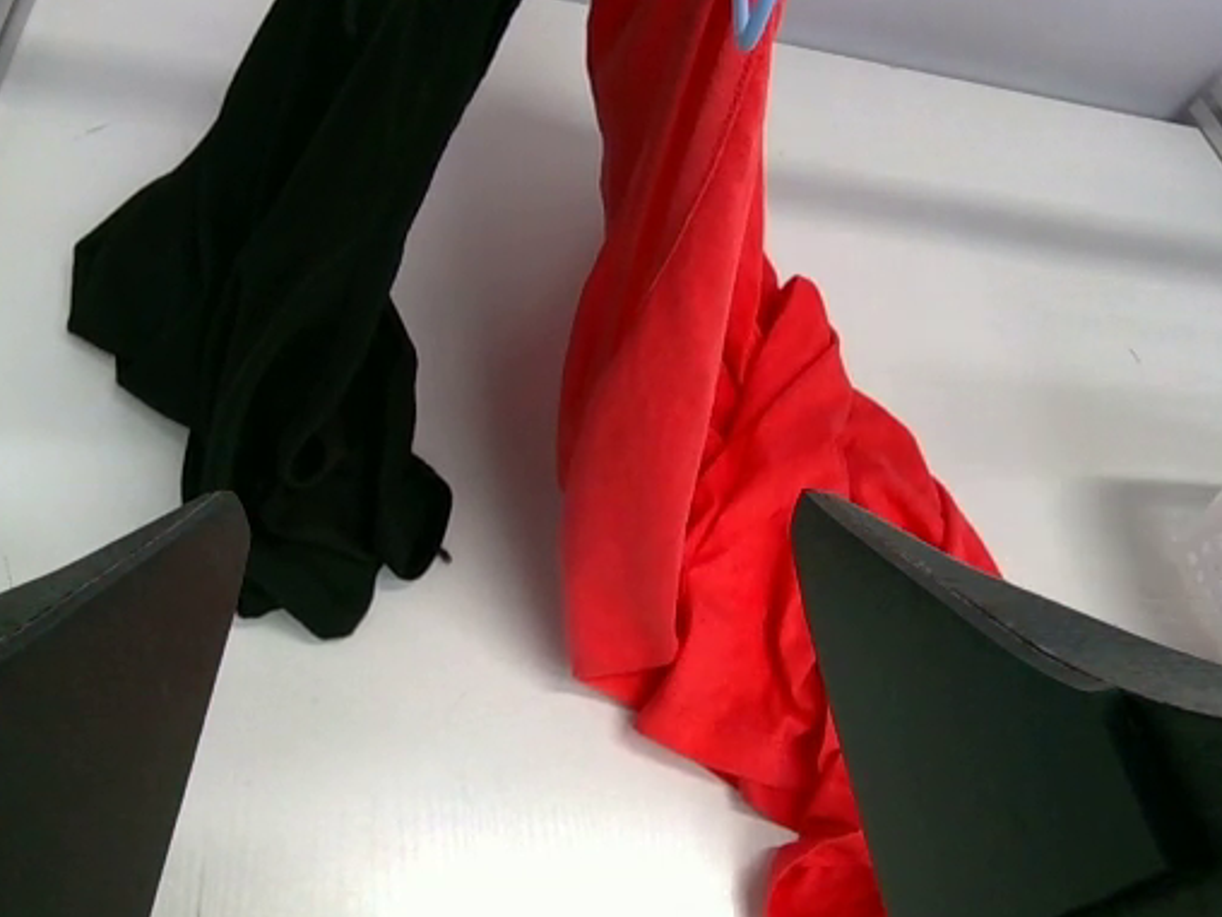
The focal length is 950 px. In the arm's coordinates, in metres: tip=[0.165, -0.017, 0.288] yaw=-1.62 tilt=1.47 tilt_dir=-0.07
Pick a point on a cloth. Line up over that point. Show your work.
Cloth: pixel (669, 554)
Spot straight below the gripper: (372, 823)
Error right in the image ≈ 0.101 m
Error up in the image ≈ 0.088 m
Image right, in the arm's axes = (cos(yaw), sin(yaw)) = (cos(-1.62), sin(-1.62)) = (-0.049, -0.999)
Image up, in the arm's axes = (-sin(yaw), cos(yaw)) = (0.999, -0.049)
Move = error right × image right + error up × image up = 0.101 × (-0.049, -0.999) + 0.088 × (0.999, -0.049) = (0.083, -0.105) m
Goal = tip + move = (0.165, -0.017) + (0.083, -0.105) = (0.248, -0.122) m
Distance to move = √(0.083² + (-0.105)²) = 0.134 m
Lined up before moving (within 0.02 m)? 0.134 ≥ 0.02, so no
